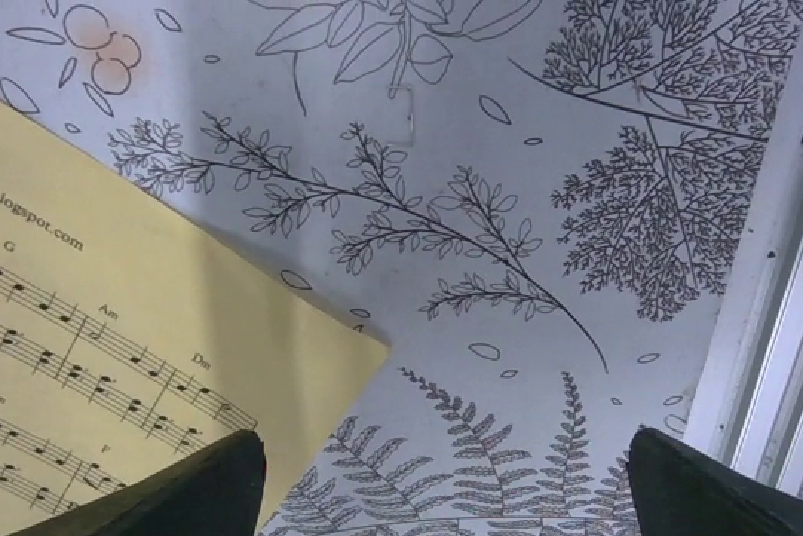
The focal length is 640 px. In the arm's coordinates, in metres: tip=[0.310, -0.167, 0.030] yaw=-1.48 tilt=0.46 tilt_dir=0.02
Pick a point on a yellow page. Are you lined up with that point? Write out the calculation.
Yellow page: at (55, 342)
Where the gripper would land: (442, 391)
Offset right in the image ≈ -0.100 m
Offset up in the image ≈ 0.016 m
Image right, in the arm's axes = (cos(yaw), sin(yaw)) = (cos(-1.48), sin(-1.48)) = (0.091, -0.996)
Image up, in the arm's axes = (-sin(yaw), cos(yaw)) = (0.996, 0.091)
Move = offset right · image right + offset up · image up = -0.100 · (0.091, -0.996) + 0.016 · (0.996, 0.091) = (0.007, 0.101) m
Goal = tip + move = (0.310, -0.167) + (0.007, 0.101) = (0.317, -0.066) m
Length of the move = √(0.007² + 0.101²) = 0.101 m
Lined up (within 0.02 m)? 0.101 ≥ 0.02, so no
